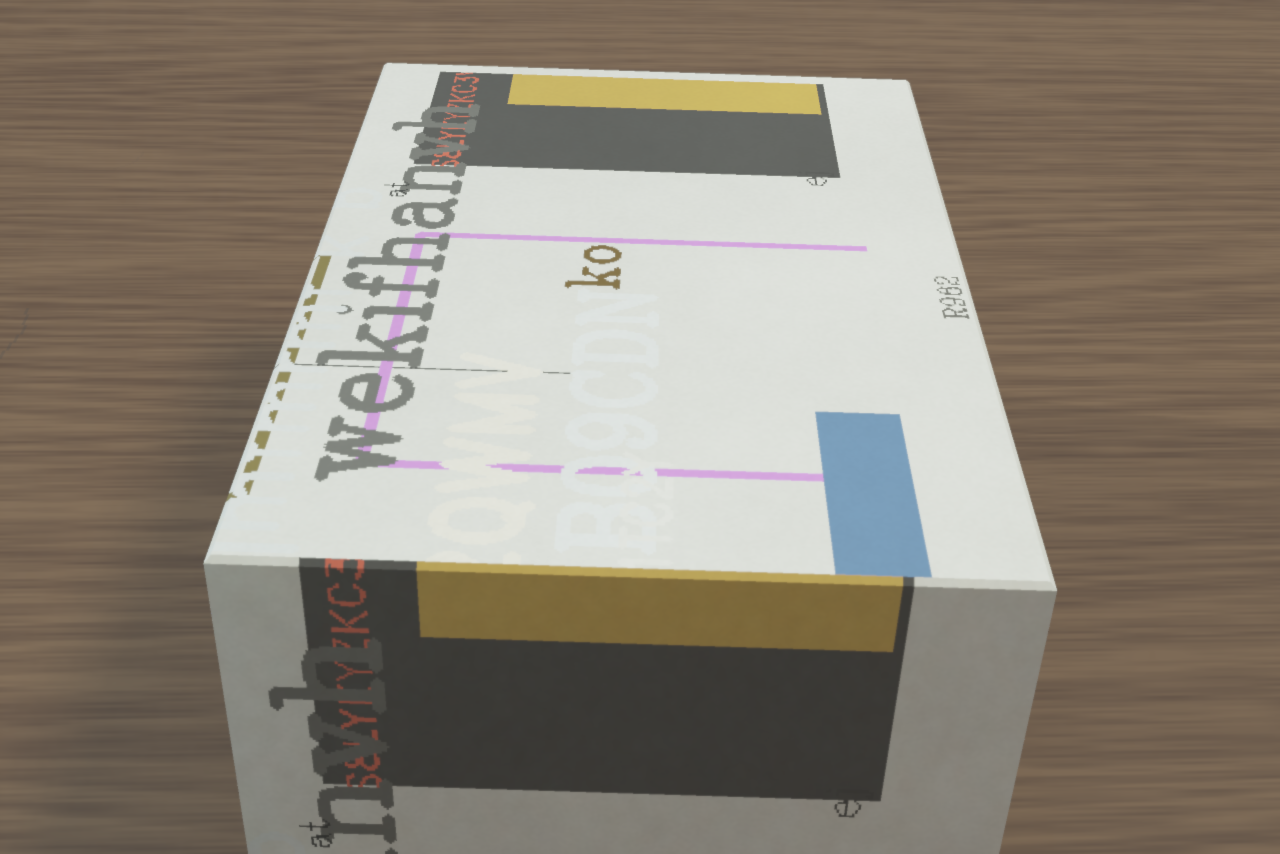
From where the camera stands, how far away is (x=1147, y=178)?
17.87 inches

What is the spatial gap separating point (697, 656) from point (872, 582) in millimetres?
24

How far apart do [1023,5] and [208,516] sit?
35.6cm

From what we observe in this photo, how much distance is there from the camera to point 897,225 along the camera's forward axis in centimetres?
27.7

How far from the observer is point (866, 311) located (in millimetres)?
253

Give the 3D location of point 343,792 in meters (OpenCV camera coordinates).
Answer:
(-0.040, 0.049, 0.224)

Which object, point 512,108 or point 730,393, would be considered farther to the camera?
point 512,108

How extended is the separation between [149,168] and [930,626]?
303mm

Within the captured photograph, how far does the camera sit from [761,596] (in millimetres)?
203

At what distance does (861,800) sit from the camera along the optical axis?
0.223 m

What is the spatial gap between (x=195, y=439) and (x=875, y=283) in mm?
153

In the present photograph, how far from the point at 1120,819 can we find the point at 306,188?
0.873ft

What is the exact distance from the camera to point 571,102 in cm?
31.4

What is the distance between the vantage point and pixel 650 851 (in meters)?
0.229

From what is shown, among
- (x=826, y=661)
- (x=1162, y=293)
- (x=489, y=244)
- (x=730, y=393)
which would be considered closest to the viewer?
(x=826, y=661)

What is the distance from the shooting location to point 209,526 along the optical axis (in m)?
0.318

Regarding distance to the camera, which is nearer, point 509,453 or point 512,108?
point 509,453

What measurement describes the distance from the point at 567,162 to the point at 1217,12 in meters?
0.349

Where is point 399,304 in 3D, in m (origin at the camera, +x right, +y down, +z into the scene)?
(-0.036, -0.018, 0.251)

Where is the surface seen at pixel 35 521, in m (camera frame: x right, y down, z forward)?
(-0.115, 0.018, 0.318)

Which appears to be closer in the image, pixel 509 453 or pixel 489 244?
pixel 509 453

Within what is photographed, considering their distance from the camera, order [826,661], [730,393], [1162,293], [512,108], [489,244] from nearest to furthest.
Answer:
[826,661], [730,393], [489,244], [512,108], [1162,293]

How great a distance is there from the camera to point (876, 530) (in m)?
0.209
